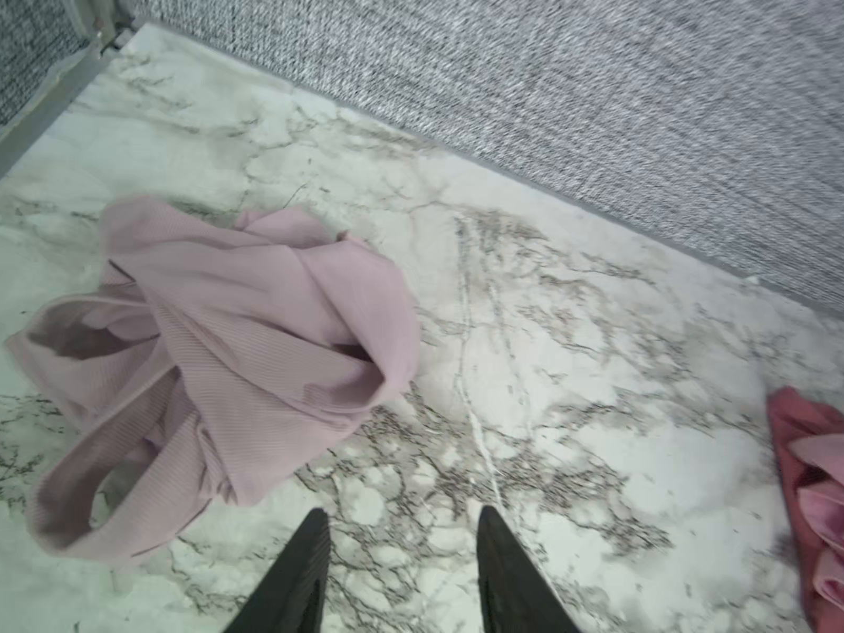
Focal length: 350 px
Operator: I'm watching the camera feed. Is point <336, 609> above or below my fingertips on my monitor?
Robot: below
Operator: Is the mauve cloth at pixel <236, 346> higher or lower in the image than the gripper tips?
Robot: higher
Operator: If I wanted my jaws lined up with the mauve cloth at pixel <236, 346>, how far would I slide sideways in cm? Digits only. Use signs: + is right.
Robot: -7.7
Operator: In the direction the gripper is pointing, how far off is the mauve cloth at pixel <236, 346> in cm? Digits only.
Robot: 8.8
